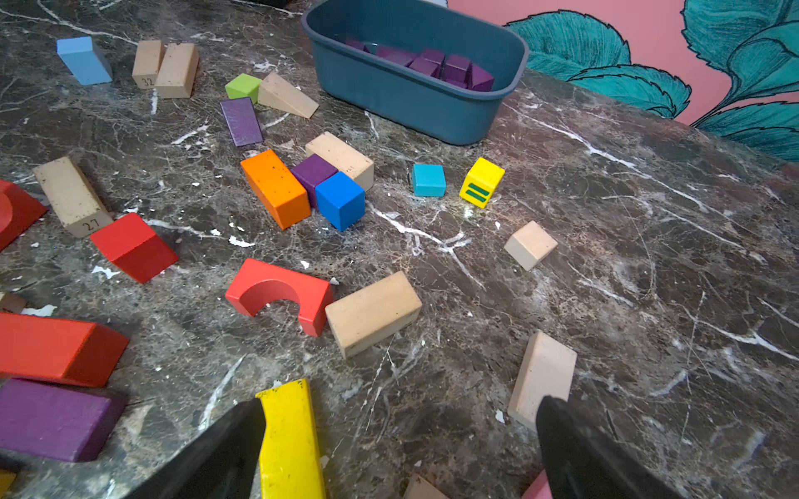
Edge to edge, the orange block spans 1.3 inches.
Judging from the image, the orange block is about 2.6 inches long.
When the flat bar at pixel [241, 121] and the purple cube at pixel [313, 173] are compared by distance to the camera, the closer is the purple cube.
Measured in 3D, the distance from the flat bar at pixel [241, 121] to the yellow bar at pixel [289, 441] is 10.9 inches.
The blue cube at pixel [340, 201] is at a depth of 9.0 inches.
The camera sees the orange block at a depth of 9.0 inches.
